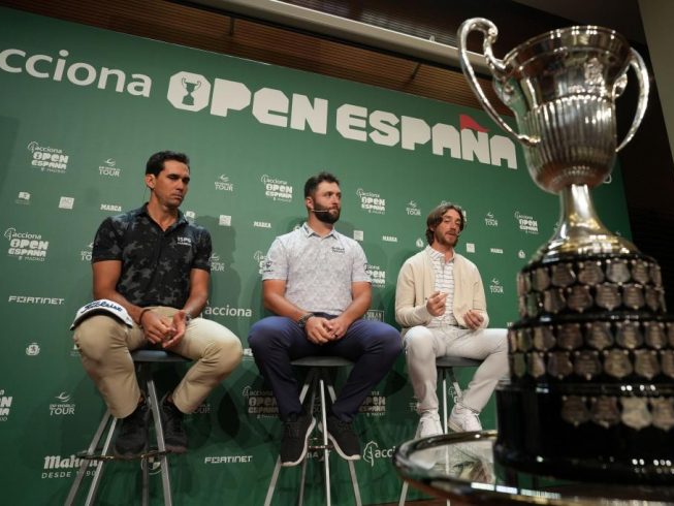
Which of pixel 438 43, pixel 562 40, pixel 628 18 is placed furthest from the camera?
pixel 628 18

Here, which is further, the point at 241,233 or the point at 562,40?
the point at 241,233

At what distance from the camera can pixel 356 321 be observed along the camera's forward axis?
2171mm

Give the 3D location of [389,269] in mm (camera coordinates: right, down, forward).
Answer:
(359, 109, 3041)

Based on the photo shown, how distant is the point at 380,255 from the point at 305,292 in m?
0.85

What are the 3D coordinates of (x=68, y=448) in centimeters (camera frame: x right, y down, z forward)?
(-131, 95, 221)

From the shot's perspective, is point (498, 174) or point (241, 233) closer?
point (241, 233)

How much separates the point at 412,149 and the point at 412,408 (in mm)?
1866

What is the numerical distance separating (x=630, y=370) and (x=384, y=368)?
152 cm

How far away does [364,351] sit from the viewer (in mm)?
2000

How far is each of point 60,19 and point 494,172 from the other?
3.23 meters

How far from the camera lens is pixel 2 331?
7.45 ft

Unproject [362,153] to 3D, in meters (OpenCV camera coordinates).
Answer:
(0.19, -0.72, 3.25)

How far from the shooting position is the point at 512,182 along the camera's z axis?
3.61m

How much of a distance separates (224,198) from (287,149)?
1.89ft

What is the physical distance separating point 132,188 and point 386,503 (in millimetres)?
2317

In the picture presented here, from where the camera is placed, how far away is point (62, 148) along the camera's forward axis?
2.63m

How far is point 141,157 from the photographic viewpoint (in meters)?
2.75

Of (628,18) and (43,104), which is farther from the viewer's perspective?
(628,18)

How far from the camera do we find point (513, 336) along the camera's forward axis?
64cm

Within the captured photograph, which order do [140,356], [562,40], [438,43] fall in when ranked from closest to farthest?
[562,40] < [140,356] < [438,43]

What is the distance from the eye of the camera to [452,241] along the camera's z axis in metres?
2.77

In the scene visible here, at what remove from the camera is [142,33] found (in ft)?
10.1
